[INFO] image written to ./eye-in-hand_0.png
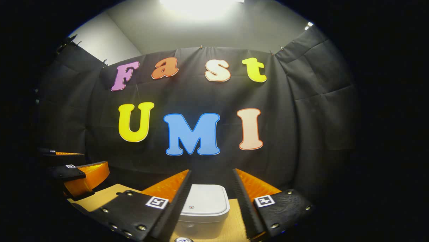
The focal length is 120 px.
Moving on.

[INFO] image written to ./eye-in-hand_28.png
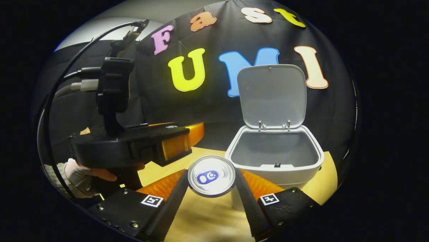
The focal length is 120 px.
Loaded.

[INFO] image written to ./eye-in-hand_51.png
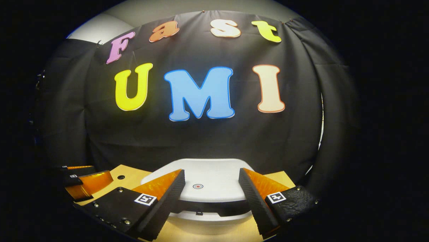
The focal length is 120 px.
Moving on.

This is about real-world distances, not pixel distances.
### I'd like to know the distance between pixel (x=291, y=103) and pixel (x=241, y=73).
I'd say 35.1 centimetres.

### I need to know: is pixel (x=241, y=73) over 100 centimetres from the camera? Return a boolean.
false

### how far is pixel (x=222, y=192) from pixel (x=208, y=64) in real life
Roughly 57.8 centimetres in a straight line.

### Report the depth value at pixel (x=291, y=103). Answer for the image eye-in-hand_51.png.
53.3 centimetres from the camera.

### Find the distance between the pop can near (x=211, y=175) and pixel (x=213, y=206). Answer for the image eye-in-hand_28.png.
32.3 centimetres or so.

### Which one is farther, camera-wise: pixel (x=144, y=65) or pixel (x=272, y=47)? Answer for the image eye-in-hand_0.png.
Pixel (x=272, y=47), by depth.

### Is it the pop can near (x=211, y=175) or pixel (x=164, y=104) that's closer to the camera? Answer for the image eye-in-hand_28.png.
The pop can near (x=211, y=175) is in front.

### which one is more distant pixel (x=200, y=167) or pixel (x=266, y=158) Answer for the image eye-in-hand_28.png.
My answer is pixel (x=266, y=158).

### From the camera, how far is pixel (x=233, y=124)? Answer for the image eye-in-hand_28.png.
66.3 centimetres, roughly.

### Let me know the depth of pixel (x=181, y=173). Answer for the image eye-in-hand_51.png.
Around 13.7 centimetres.

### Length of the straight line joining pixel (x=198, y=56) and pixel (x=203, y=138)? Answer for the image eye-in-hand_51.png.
My estimate is 48.5 centimetres.

